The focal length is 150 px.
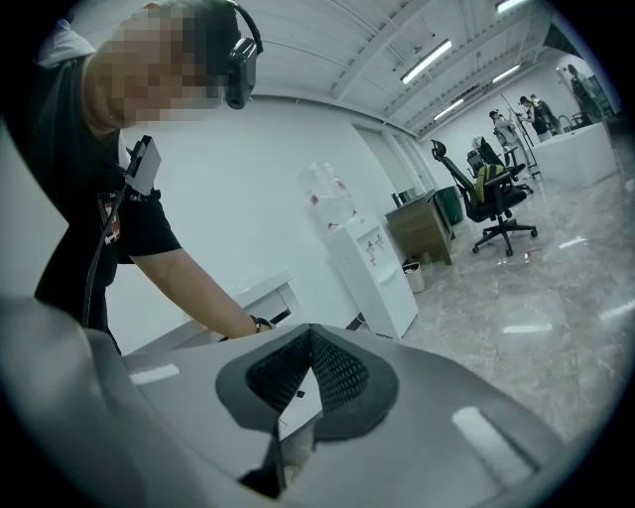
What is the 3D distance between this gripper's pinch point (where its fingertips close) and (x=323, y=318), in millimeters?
1130

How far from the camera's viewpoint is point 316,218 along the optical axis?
1298 millimetres

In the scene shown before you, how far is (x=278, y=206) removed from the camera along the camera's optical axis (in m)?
1.159

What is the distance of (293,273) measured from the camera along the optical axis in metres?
1.097

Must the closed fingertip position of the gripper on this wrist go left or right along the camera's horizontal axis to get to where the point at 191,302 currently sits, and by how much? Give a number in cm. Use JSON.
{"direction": "left", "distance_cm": 26.5}

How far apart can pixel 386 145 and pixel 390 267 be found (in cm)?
358.0

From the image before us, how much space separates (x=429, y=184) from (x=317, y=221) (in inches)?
161.55

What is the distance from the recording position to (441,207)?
4.795ft

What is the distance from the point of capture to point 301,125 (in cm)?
152.7

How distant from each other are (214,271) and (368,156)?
2.488m

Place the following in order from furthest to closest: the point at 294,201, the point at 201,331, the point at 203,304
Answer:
the point at 294,201
the point at 201,331
the point at 203,304

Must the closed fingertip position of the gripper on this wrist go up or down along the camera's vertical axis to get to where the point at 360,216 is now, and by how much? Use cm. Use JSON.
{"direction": "up", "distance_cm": 27.0}

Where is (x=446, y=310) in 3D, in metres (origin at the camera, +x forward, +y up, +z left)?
(0.796, -0.410, -0.924)

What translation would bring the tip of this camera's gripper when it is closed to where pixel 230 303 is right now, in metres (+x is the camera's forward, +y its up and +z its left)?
(0.206, -0.068, 0.185)

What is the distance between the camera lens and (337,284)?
1252 mm

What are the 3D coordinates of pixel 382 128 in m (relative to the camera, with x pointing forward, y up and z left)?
(2.929, 3.061, -1.719)

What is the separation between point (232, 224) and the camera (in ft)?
3.182

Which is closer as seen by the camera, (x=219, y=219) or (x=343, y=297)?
(x=219, y=219)

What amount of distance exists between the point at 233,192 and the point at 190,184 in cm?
33.9

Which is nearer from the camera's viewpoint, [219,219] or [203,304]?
[203,304]

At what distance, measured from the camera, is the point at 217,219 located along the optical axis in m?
0.927

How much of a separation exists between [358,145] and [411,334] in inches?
98.35

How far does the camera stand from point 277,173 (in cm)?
122.4

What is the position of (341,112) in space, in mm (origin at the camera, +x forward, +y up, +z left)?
(2116, 2505, -511)

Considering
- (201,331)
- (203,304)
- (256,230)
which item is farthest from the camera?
(256,230)

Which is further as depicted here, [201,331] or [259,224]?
[259,224]

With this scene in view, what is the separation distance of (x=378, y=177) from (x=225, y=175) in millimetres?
1991
